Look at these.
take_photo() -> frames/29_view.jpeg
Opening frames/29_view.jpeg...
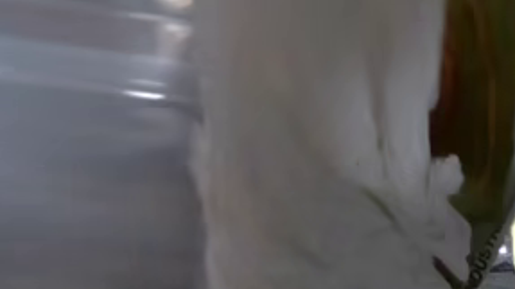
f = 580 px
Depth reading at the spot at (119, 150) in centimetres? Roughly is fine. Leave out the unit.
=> 25
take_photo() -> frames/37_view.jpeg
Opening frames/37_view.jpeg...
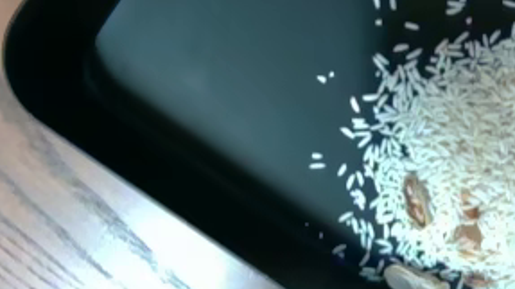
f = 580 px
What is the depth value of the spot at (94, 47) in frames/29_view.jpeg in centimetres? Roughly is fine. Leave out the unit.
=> 26
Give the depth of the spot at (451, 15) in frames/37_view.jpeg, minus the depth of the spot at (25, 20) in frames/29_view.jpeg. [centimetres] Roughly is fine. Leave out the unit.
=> -4
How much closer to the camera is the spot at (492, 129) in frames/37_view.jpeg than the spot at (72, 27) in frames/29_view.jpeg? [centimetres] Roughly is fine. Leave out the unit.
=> 4
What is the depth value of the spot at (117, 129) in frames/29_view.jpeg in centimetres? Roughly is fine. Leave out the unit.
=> 25
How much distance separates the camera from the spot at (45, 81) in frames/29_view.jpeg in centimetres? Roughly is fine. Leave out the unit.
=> 26
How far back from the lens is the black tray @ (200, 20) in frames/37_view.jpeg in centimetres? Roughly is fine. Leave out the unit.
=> 24
